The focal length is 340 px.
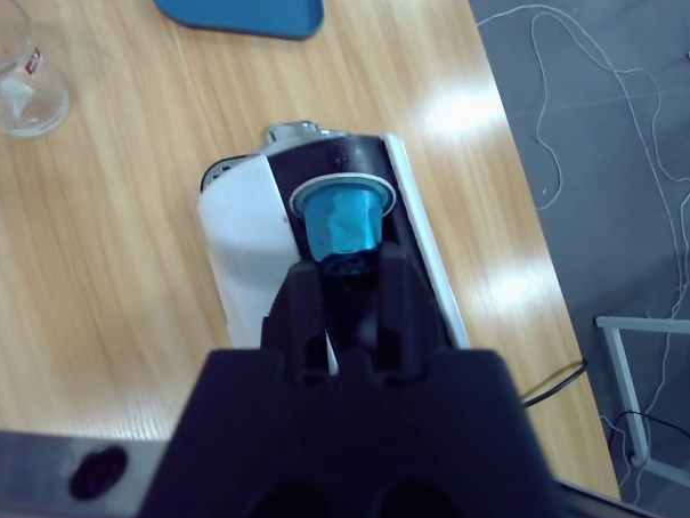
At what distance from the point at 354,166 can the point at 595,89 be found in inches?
91.31

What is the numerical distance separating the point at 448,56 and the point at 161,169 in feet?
1.251

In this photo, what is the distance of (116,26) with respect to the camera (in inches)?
12.23

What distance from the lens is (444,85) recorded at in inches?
17.36

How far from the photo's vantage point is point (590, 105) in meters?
1.763

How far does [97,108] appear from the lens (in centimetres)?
29.7

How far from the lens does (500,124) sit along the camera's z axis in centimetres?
46.9

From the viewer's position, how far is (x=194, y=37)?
335mm

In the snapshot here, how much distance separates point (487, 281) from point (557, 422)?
21.3 centimetres

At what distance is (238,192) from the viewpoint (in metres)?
0.123

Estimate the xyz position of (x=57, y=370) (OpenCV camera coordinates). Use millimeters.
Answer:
(-224, 87, 262)

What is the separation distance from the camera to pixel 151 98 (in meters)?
0.314

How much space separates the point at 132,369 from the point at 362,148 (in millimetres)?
270

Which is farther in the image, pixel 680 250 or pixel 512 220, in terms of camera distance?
pixel 680 250

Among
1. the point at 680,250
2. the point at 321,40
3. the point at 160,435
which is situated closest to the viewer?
the point at 160,435

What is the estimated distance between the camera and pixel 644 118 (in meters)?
1.942

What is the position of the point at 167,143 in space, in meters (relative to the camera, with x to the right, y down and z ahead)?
(-0.161, -0.105, 0.313)

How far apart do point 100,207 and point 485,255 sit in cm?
41.1

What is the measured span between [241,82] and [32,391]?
0.322m

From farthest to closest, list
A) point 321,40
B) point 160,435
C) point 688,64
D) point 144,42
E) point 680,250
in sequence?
point 688,64 → point 680,250 → point 321,40 → point 144,42 → point 160,435

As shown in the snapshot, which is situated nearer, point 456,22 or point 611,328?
point 456,22

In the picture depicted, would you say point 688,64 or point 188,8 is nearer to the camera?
point 188,8

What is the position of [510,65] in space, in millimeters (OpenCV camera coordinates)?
(771, -902, 1587)
